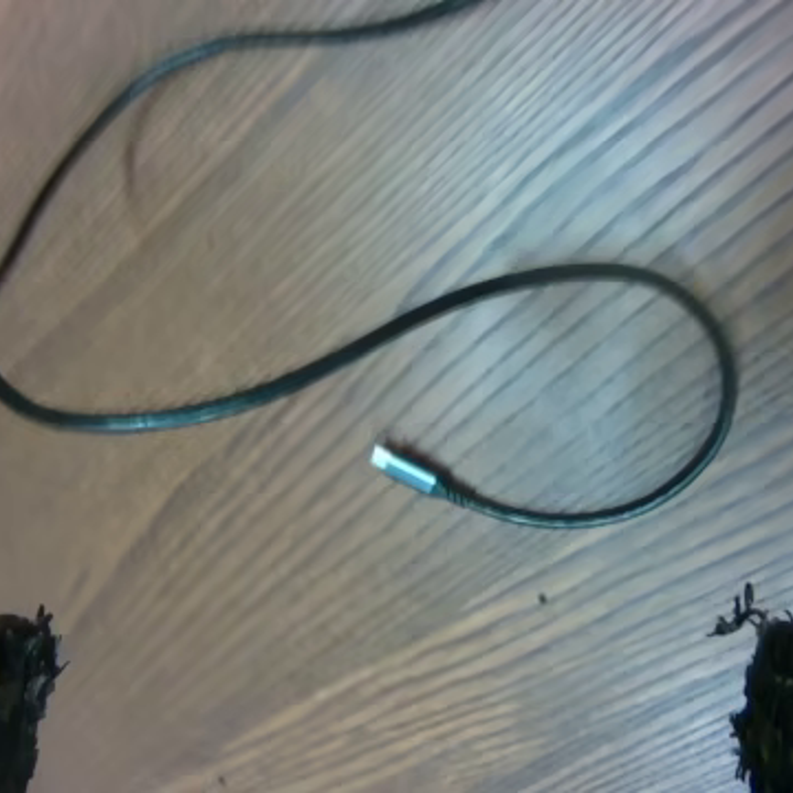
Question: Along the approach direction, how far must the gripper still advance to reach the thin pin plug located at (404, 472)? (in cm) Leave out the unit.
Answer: 18.0

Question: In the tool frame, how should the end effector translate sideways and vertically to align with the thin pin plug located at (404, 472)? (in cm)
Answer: left: 0.2; down: 8.0

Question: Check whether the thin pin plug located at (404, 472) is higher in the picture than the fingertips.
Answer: yes

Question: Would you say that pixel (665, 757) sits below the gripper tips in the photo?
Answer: yes

